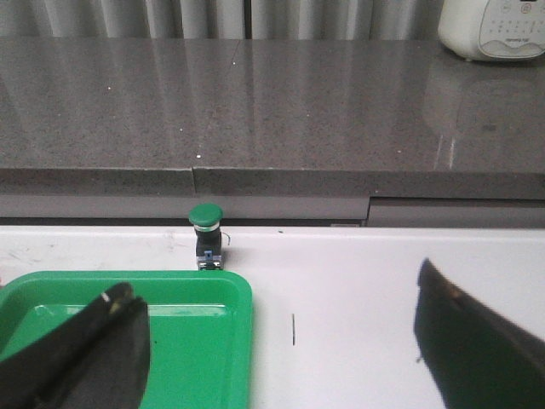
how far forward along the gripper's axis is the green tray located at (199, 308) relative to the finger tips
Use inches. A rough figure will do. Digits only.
11
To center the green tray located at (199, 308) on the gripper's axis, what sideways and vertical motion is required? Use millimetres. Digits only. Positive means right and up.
-80, -201
